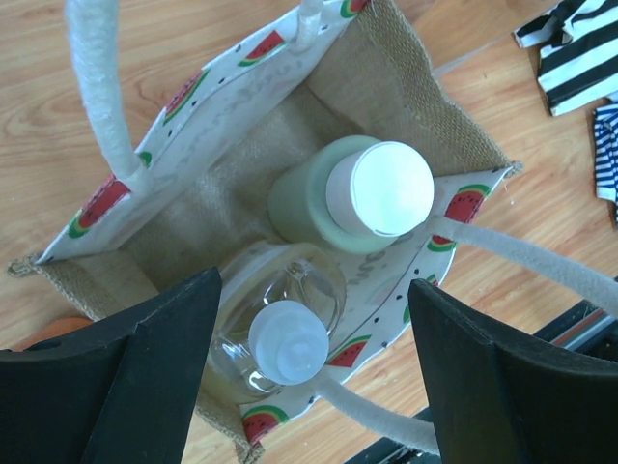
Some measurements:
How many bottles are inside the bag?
There are two bottles inside the bag.

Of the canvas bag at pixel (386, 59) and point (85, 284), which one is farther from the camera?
The canvas bag at pixel (386, 59)

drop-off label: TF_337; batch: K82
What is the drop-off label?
TF_337

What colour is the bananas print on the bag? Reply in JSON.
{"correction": "the print shows watermelon slices, not bananas", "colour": "red and green"}

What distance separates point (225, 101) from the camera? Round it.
Approx. 21 centimetres

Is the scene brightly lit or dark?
Brightly lit

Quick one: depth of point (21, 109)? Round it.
Approx. 27 centimetres

